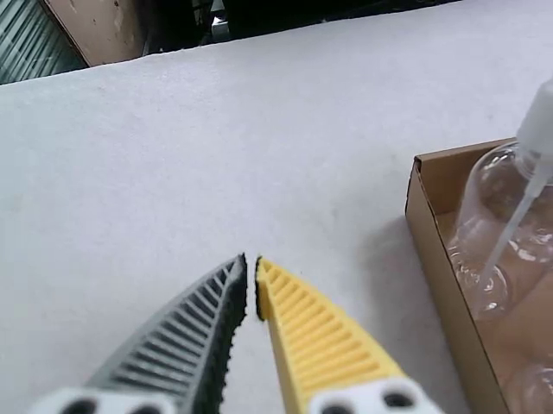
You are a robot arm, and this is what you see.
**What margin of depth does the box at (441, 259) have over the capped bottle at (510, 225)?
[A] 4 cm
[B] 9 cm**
A

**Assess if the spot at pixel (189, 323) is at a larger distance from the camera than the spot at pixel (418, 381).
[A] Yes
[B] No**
B

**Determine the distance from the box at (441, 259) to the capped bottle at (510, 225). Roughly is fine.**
5 cm.

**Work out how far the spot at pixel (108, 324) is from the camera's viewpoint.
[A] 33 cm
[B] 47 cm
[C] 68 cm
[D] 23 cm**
D

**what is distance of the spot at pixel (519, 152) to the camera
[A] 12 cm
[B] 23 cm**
A

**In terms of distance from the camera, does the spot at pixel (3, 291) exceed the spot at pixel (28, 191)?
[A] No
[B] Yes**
A

